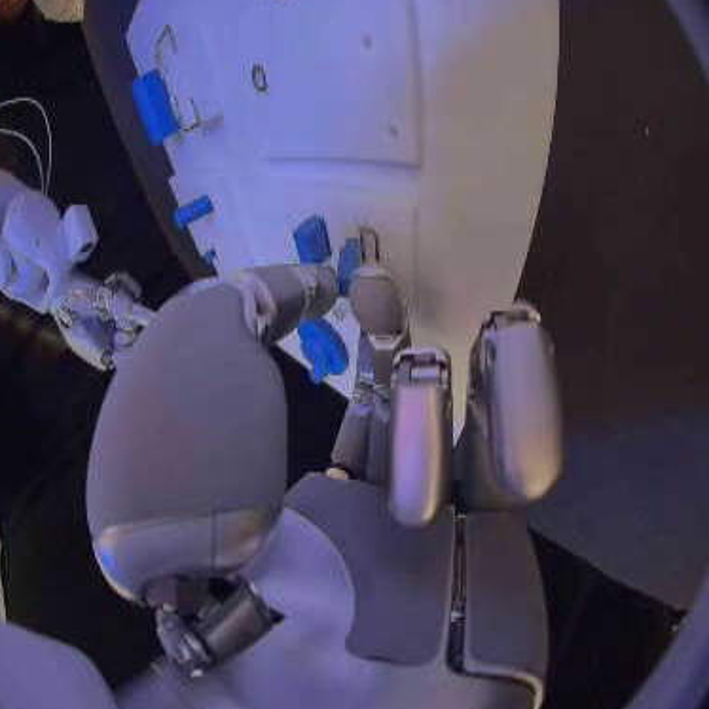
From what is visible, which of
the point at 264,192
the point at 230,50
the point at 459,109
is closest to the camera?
the point at 459,109

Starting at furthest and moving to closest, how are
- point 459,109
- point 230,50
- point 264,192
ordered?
point 264,192 → point 230,50 → point 459,109

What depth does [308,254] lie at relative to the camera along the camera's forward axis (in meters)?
0.140

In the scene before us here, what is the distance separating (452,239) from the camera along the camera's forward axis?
0.107 m

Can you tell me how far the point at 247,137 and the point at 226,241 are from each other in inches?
5.32

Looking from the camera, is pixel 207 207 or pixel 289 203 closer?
pixel 289 203

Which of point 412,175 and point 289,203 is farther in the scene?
point 289,203

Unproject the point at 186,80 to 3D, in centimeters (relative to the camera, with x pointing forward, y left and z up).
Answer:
(11.1, 11.4, 15.6)

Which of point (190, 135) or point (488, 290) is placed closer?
point (488, 290)

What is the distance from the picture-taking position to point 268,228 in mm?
187

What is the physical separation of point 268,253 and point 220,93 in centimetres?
11.5

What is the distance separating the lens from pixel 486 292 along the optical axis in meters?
0.112

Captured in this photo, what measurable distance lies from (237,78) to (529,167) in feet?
0.521

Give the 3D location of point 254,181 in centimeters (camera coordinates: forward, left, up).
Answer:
(16.1, 7.2, 10.3)

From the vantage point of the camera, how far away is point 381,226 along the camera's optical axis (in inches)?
4.79

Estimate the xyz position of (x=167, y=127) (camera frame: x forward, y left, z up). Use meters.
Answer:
(0.166, 0.180, 0.180)

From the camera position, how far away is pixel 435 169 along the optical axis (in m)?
0.091

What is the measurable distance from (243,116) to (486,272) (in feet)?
0.531

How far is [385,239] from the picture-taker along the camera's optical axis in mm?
125

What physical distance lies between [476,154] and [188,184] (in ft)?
0.986

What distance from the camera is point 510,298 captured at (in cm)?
10.5

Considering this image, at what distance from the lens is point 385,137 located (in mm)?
90

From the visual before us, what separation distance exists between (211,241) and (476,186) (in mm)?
303
